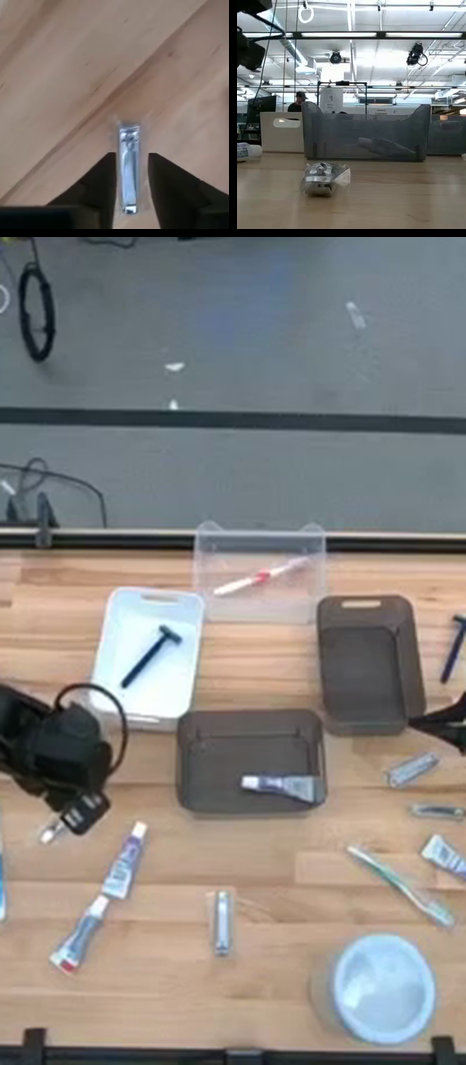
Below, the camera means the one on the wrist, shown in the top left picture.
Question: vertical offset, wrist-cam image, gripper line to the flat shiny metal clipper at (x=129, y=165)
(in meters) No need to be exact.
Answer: down by 0.03

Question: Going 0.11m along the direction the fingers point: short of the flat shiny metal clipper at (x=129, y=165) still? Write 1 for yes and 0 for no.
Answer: 0

